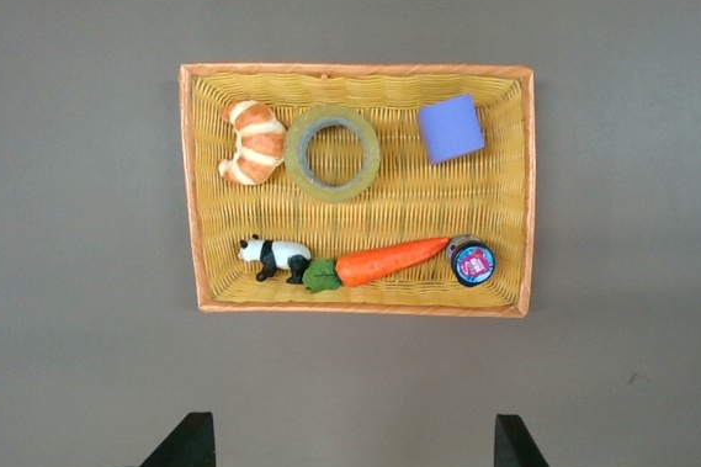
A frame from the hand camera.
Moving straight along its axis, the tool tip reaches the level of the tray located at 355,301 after 0.411m.
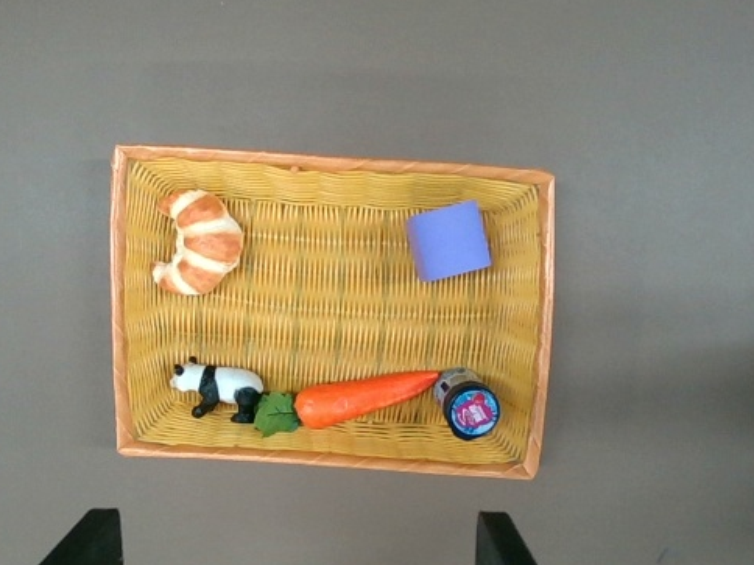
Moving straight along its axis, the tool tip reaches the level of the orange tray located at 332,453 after 0.392m.
